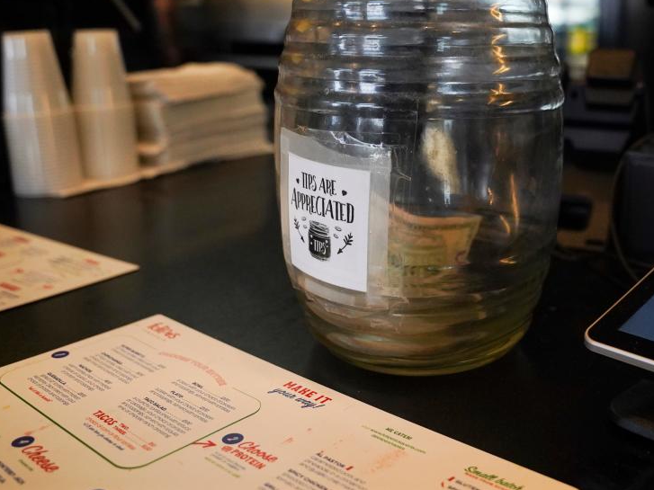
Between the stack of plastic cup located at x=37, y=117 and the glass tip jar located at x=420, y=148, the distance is 633 mm.
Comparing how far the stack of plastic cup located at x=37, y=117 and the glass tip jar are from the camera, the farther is the stack of plastic cup.
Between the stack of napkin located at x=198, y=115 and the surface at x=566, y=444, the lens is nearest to the surface at x=566, y=444.
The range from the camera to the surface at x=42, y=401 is 756 mm.
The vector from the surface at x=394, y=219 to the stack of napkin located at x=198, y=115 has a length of 712 mm.
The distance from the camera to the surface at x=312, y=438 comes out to 717 mm.
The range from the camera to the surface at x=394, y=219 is 741 mm.
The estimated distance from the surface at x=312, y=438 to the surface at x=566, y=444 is 174 mm.
